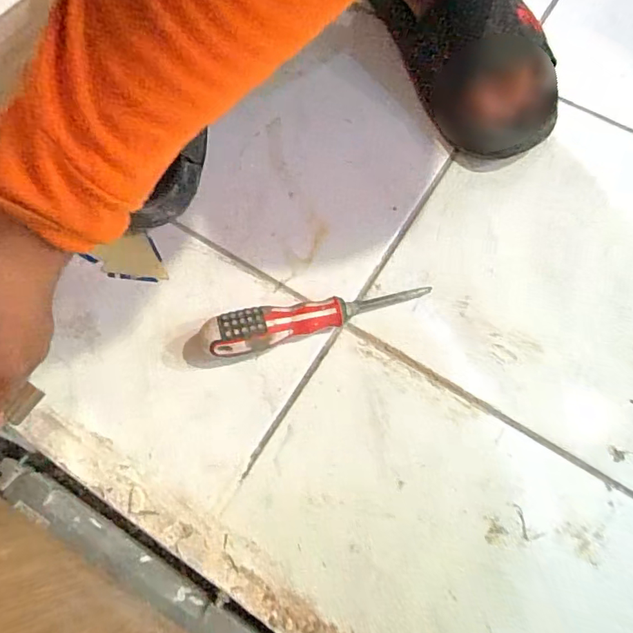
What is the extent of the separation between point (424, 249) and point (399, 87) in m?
0.178

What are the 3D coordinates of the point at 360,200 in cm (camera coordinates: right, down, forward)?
(3.7, -9.9, 42.9)

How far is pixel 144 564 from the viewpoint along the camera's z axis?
1.058ft

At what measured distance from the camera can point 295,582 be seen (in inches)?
12.45

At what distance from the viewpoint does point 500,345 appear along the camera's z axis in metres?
0.375

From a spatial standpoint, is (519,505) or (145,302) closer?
(519,505)

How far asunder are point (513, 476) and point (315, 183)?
10.98 inches

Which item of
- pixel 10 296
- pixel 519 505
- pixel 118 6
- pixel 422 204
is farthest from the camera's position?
pixel 422 204

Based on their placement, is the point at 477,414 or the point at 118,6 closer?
the point at 118,6

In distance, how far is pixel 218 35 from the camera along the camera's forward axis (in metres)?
0.220

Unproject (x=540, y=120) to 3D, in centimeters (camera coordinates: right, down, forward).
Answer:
(18.3, -16.0, 40.9)

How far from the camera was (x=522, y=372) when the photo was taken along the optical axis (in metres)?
0.367

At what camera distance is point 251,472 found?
1.122 feet

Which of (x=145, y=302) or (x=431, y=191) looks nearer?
(x=145, y=302)

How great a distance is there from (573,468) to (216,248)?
0.308 m

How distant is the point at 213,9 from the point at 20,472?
1.034ft

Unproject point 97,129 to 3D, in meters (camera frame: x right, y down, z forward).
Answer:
(-0.102, -0.087, 0.232)

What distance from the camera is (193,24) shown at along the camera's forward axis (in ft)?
0.707

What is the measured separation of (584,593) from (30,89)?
420 mm

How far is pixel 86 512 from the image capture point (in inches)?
13.21

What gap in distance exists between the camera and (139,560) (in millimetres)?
324

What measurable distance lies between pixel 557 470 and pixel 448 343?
11.3cm

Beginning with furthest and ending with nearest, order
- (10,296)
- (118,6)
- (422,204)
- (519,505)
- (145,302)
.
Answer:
(422,204) → (145,302) → (519,505) → (10,296) → (118,6)
